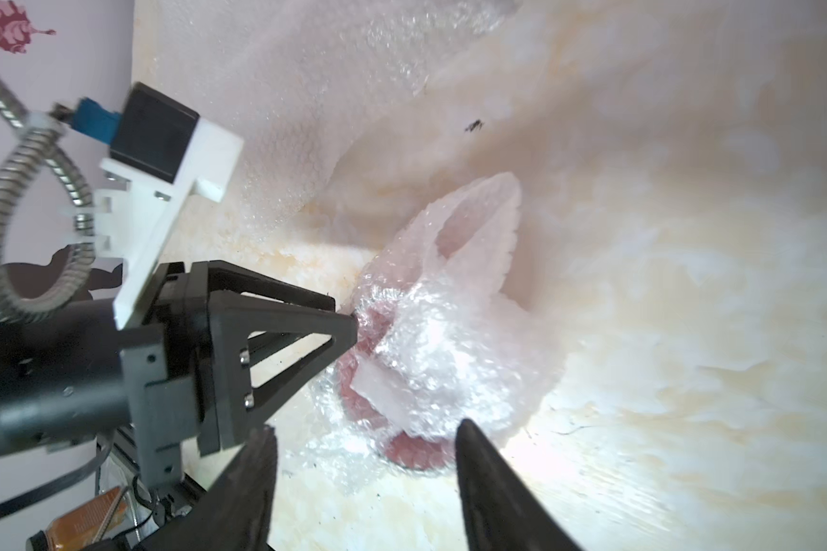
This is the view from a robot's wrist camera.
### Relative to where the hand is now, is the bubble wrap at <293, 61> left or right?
Left

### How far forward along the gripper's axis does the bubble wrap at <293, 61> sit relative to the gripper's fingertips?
308 millimeters

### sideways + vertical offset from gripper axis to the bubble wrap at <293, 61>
Left 77 millimeters, then up 110 millimeters

